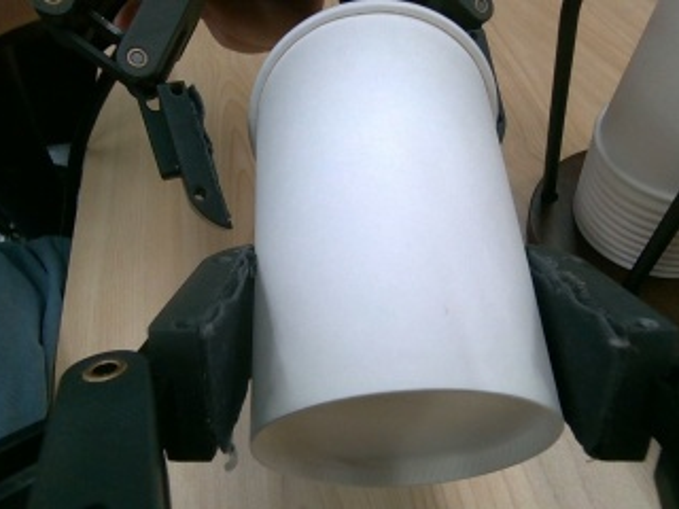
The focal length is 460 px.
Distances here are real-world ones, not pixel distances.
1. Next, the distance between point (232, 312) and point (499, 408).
About 4.5 cm
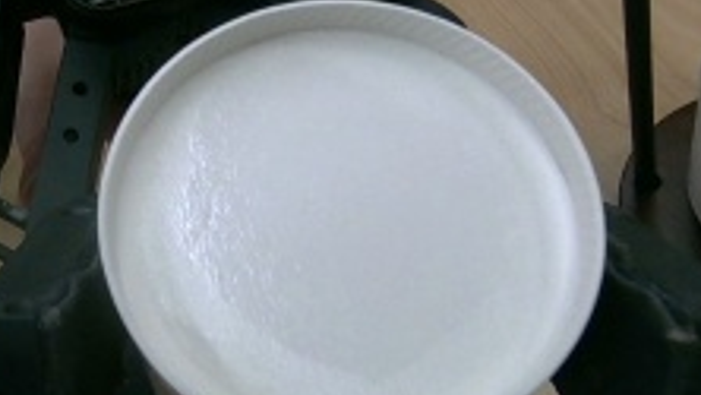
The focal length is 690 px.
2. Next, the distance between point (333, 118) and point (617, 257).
About 3.7 cm
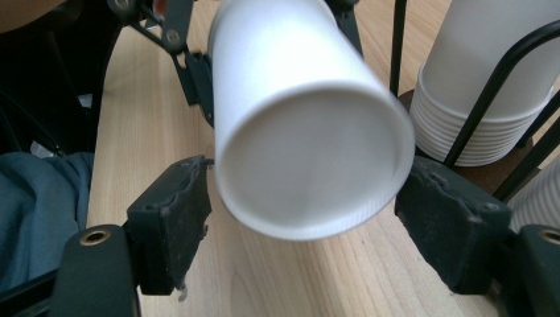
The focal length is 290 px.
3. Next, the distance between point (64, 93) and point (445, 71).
About 46.6 cm
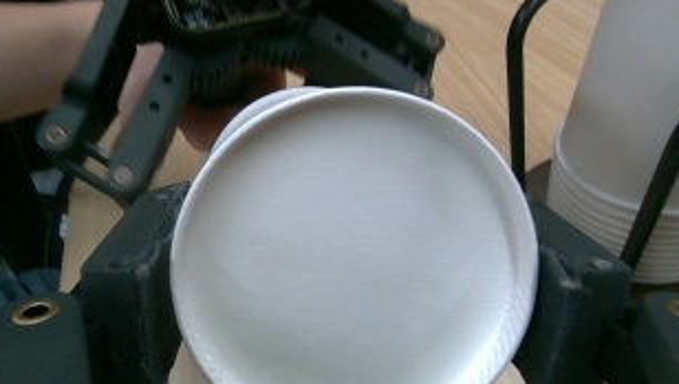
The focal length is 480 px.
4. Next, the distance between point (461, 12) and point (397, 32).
About 30.0 cm
